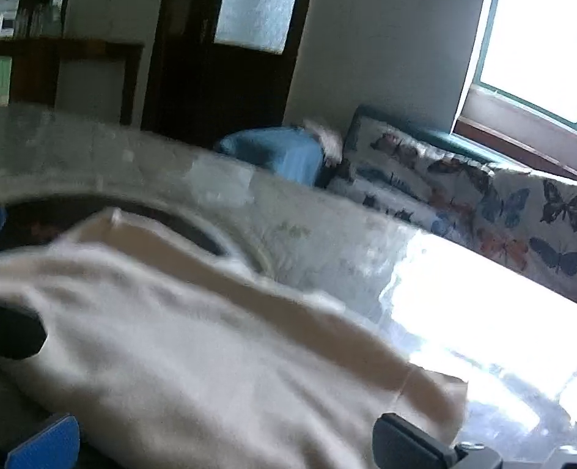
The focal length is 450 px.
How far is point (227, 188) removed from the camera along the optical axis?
51.9 cm

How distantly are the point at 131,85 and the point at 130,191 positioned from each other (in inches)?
93.19

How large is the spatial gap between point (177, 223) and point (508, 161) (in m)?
1.809

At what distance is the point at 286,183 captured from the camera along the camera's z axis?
591 mm

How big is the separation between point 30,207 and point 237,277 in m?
0.226

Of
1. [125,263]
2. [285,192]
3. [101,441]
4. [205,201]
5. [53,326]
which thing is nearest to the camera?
[101,441]

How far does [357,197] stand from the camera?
5.480 feet

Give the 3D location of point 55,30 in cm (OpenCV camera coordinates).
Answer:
(-146.4, -142.0, 249.3)

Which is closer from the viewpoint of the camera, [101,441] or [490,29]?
[101,441]

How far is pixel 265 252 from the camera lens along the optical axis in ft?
1.249

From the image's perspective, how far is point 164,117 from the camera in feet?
8.608

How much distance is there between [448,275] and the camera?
446 millimetres

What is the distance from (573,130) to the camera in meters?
2.162

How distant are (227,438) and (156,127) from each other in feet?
8.737

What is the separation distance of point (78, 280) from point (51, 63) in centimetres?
300.9

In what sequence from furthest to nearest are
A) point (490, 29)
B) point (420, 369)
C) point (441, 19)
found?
1. point (490, 29)
2. point (441, 19)
3. point (420, 369)

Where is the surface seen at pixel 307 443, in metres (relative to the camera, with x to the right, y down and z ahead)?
(0.009, 0.079, 0.160)

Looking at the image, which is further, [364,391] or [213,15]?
[213,15]

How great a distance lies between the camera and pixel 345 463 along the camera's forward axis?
0.498 ft

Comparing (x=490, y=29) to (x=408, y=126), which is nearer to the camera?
(x=408, y=126)

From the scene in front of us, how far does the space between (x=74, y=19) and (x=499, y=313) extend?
10.185 feet

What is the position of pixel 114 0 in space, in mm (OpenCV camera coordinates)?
(-1014, -1517, 2416)

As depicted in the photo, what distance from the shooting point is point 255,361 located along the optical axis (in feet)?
0.694
